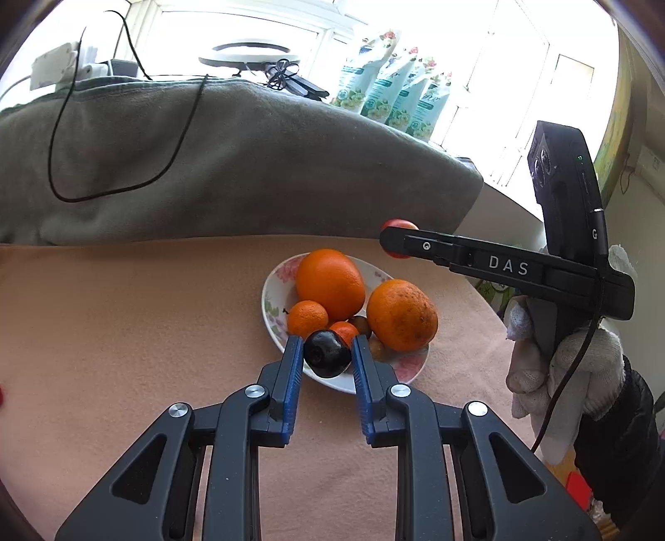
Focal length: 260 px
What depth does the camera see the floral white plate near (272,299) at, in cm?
23.3 cm.

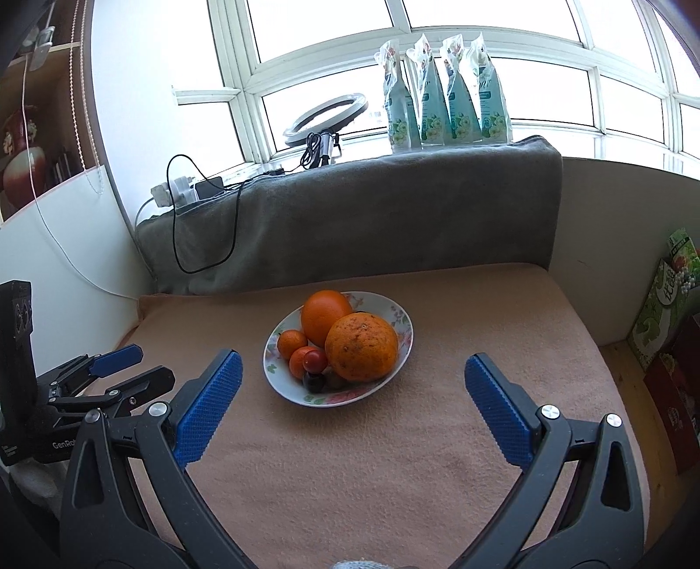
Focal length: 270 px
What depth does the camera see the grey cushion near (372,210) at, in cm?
36.4 cm.

